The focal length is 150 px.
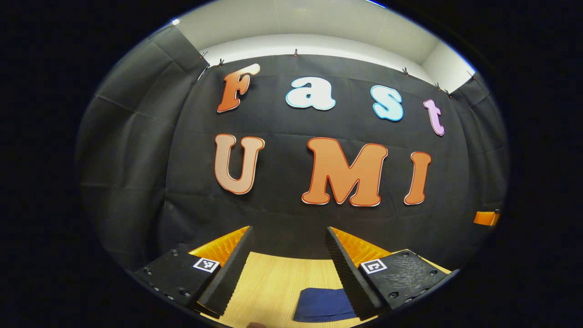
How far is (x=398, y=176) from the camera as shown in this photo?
1.233 ft

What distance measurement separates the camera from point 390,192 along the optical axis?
374 mm

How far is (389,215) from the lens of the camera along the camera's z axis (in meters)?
0.369

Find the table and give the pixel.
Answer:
(273, 287)

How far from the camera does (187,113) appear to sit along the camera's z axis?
1.764ft

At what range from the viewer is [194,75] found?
54.5 centimetres

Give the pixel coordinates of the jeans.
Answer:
(322,304)

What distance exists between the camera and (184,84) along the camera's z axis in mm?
546

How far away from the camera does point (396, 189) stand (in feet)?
1.224
